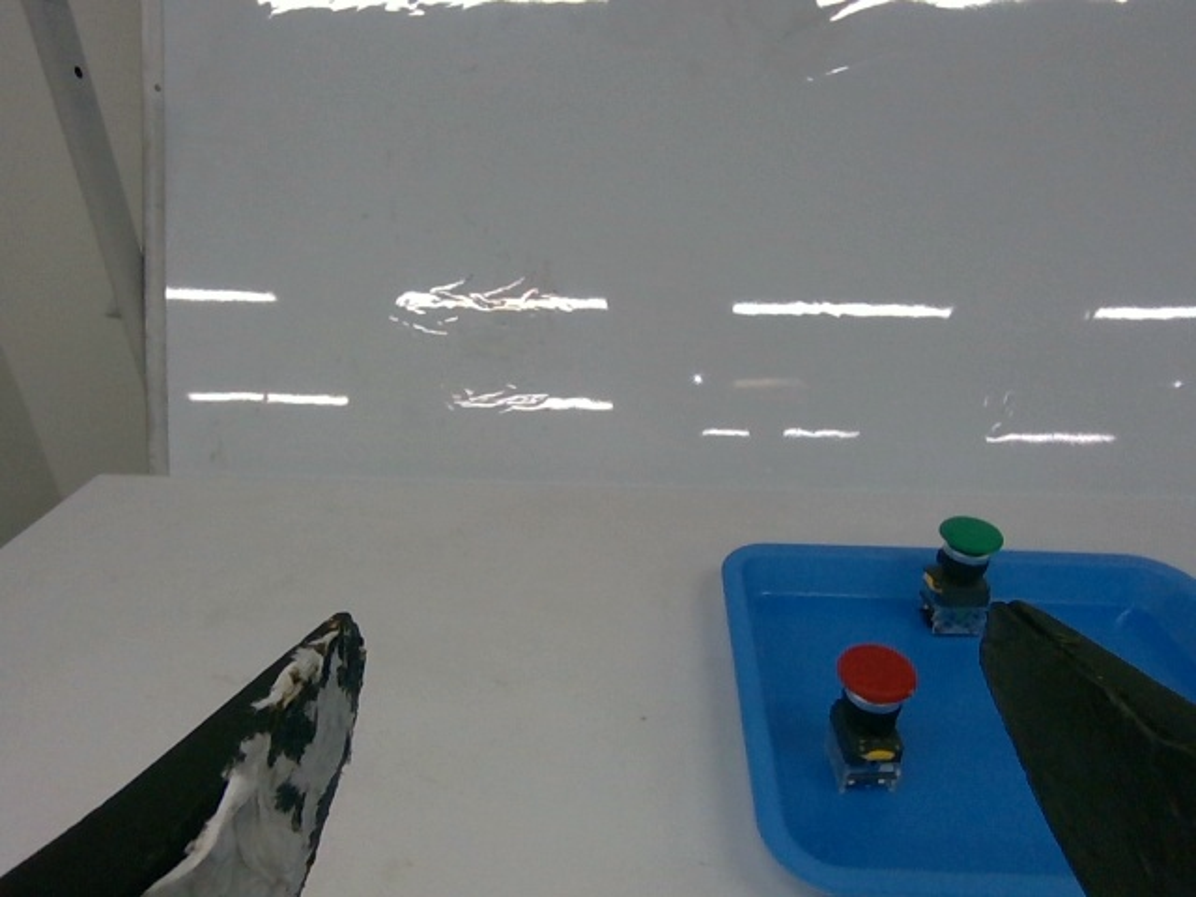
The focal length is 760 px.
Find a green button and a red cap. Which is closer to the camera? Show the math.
Green button: at (974, 537), depth ≈ 48.6 cm
Red cap: at (879, 673), depth ≈ 37.7 cm
Comparison: 37.7 < 48.6
Answer: red cap
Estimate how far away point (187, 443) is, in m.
0.72
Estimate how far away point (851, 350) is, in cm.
69.5
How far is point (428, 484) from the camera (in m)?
0.70
